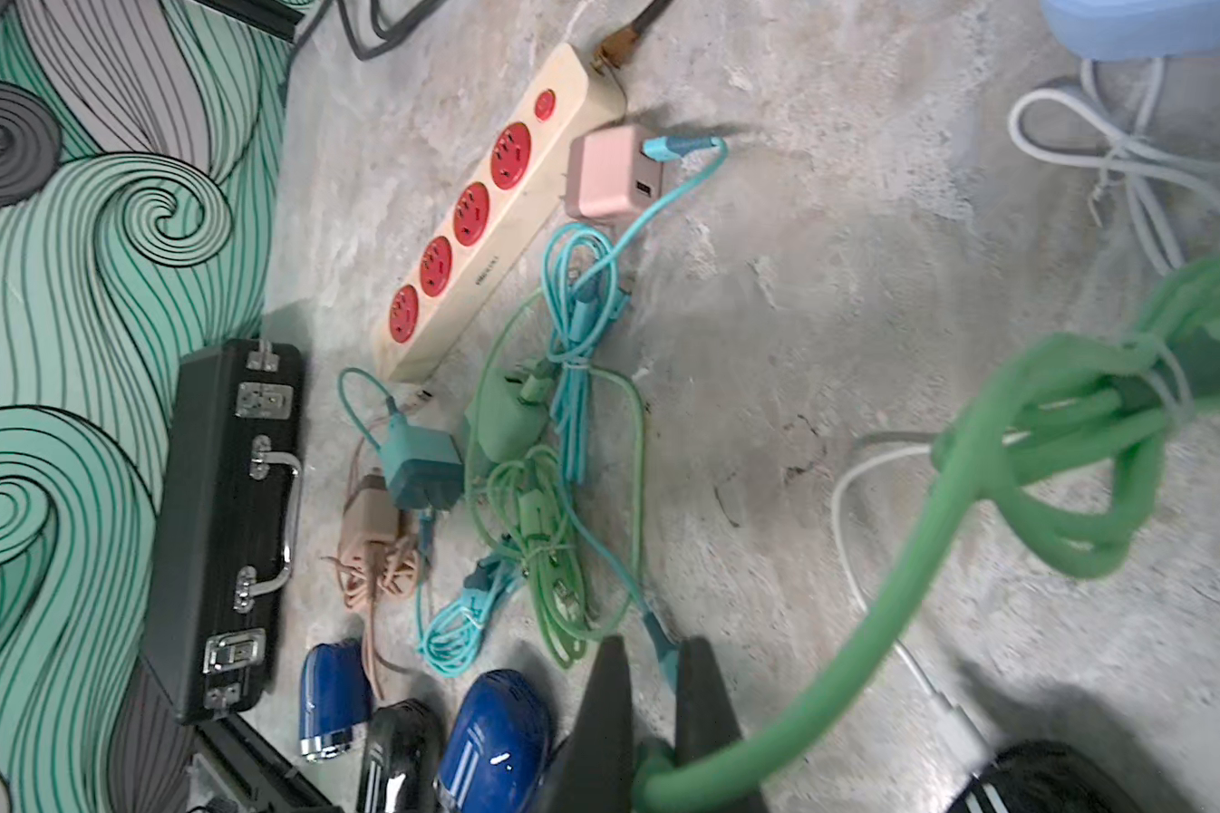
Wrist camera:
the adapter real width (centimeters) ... 5.0
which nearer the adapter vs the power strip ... adapter
